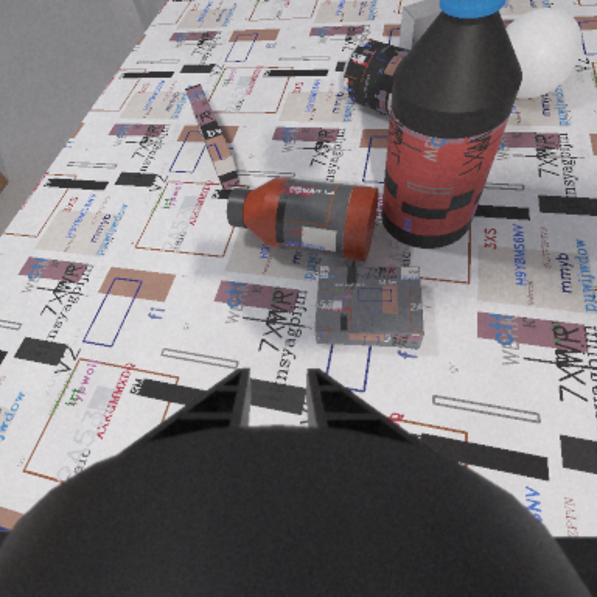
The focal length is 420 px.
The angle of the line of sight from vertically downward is 32°.
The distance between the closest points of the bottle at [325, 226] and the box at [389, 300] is 0.006 m.
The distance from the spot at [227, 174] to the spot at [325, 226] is 0.126 m.
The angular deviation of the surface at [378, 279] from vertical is 90°.
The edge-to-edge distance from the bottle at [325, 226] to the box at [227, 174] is 0.039 m.
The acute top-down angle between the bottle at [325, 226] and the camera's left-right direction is 16°.
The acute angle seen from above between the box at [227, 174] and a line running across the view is 70°.
